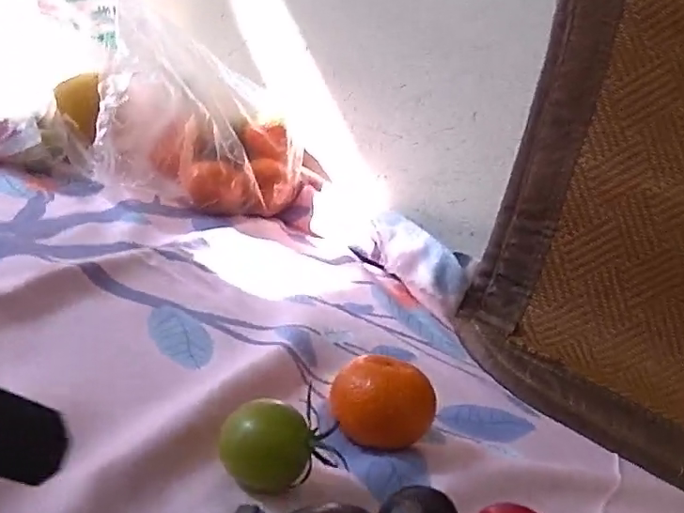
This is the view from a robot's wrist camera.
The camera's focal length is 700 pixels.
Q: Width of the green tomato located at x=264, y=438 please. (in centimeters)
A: 2.8
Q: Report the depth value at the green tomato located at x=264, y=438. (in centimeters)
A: 20.3
